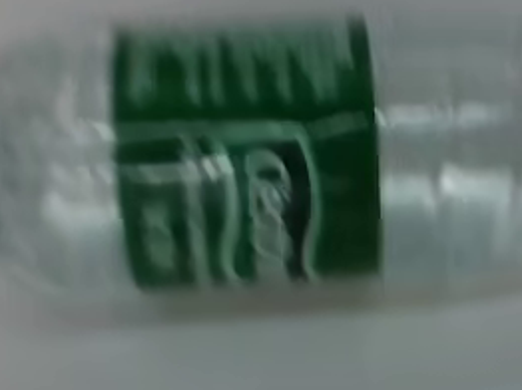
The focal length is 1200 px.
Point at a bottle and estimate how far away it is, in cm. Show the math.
Position in the image: (190, 156)
Edges: (379, 19), (388, 283)
Apparent span = sqrt((388 - 379)^2 + (283 - 19)^2) = 264 px
True span ≈ 5.7 cm
Depth = focal length * true span / apparent span = 1200 * 5.7 / 264 = 25.9 cm
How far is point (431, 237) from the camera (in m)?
0.261
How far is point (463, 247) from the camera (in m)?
0.266
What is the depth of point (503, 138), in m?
0.255
